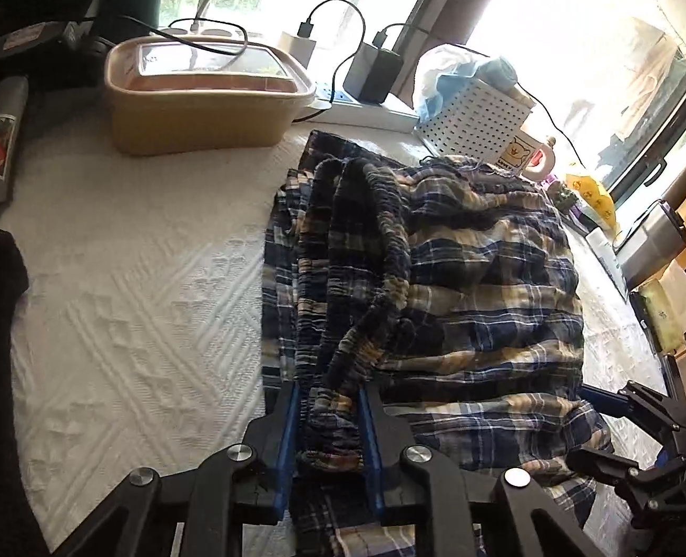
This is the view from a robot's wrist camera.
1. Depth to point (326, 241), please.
about 169 mm
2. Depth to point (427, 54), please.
about 323 mm
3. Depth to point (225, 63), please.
about 196 mm
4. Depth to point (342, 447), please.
about 108 mm
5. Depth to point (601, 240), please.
about 392 mm
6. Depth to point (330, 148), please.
about 208 mm
